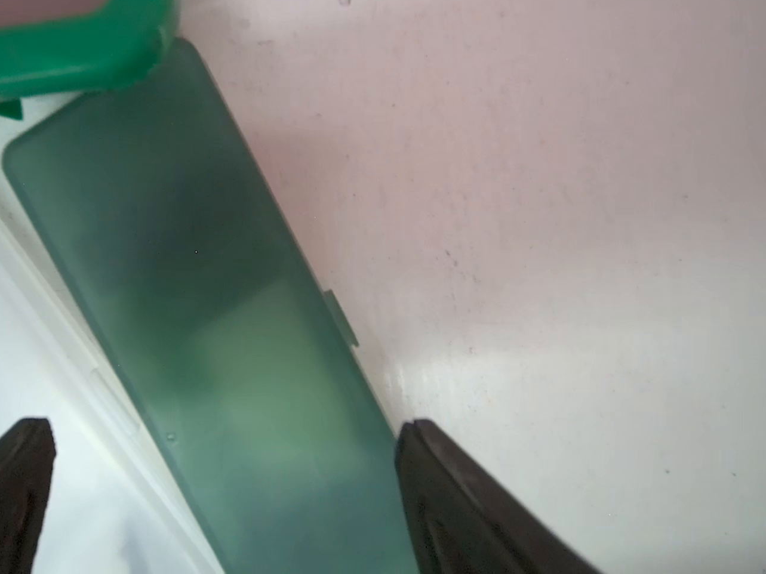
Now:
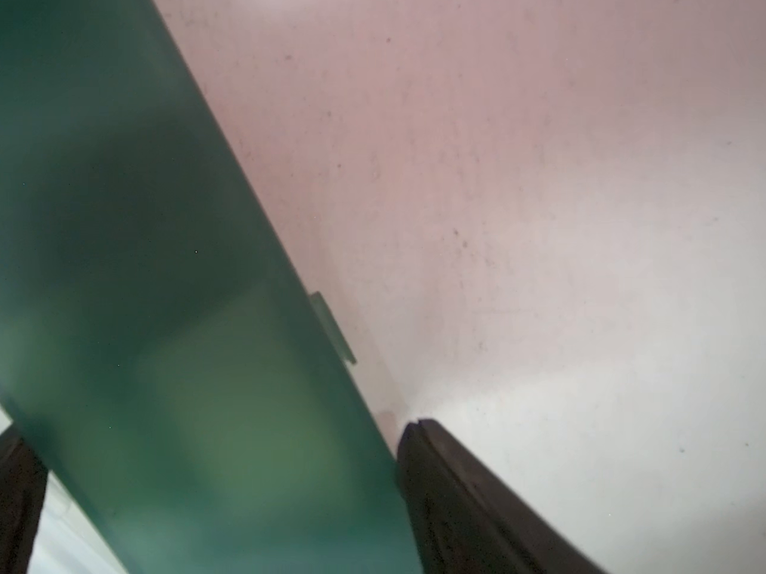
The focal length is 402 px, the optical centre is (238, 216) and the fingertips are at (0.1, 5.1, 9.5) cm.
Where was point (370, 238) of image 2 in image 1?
[376, 252]
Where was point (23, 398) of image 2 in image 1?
[115, 344]
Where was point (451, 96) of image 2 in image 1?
[442, 148]
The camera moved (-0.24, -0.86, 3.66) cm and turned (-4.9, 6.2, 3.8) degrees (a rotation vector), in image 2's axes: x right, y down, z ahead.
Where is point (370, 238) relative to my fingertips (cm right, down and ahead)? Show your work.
Match in image 1: (376, 252)
Lens distortion: small
Without the rotation = (376, 252) rotated by (4.9, -6.2, -3.8) degrees = (329, 209)
Disparity in x = 329 - 370 = -41 px
Pixels from centre = 329 - 238 = 91 px
Depth = (focal length * move right - pixels from centre * move ahead) / disparity = (402 * (-0.24) - 91 * 3.66) / (-41) = (-96.48 - 333.06) / (-41) = -429.54 / (-41) = 10.5 cm
Right of the camera = (x - centre x) * depth / focal length = (370 - 238) * 10.5 / 402 = 3.4 cm
Down from the camera = (y - centre y) * depth / focal length = (238 - 216) * 10.5 / 402 = 0.6 cm
From the fingertips = (right, down, depth) - fingertips = (3.4, 0.6, 10.5) - (0.1, 5.1, 9.5) = (3.3, -4.5, 1.0) cm
Between the fingers? no
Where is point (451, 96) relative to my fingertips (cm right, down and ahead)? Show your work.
Match in image 1: (442, 148)
Lens distortion: small
Without the rotation = (442, 148) rotated by (4.9, -6.2, -3.8) degrees = (387, 104)
Disparity in x = 387 - 451 = -64 px
Pixels from centre = 387 - 238 = 149 px
Depth = (focal length * move right - pixels from centre * move ahead) / disparity = (402 * (-0.24) - 149 * 3.66) / (-64) = (-96.48 - 545.34) / (-64) = -641.82 / (-64) = 10.0 cm
Right of the camera ≈ 5.3 cm
Down from the camera ≈ -2.8 cm
From the fingertips = (right, down, depth) - fingertips = (5.3, -2.8, 10.0) - (0.1, 5.1, 9.5) = (5.2, -7.9, 0.5) cm
Between the fingers? no
